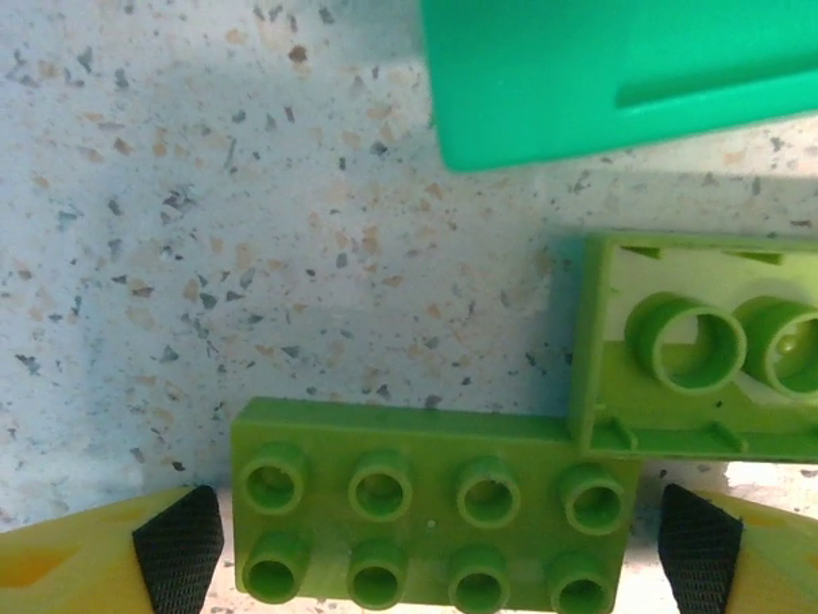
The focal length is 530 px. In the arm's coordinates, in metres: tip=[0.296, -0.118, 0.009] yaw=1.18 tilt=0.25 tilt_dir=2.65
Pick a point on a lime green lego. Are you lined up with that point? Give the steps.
Lime green lego: at (379, 506)
Going straight down, the gripper lands at: (439, 516)
Gap right in the picture: about -0.010 m
Gap up in the picture: about 0.008 m
Picture right, in the arm's axes = (cos(yaw), sin(yaw)) = (cos(1.18), sin(1.18)) = (0.381, 0.925)
Picture up, in the arm's axes = (-sin(yaw), cos(yaw)) = (-0.925, 0.381)
Move = gap right * picture right + gap up * picture up = -0.010 * (0.381, 0.925) + 0.008 * (-0.925, 0.381) = (-0.011, -0.006) m
New position = tip + move = (0.296, -0.118) + (-0.011, -0.006) = (0.285, -0.124) m
Distance to move = sqrt((-0.011)^2 + (-0.006)^2) = 0.013 m
Lined up (within 0.02 m)? 0.013 < 0.02, so yes
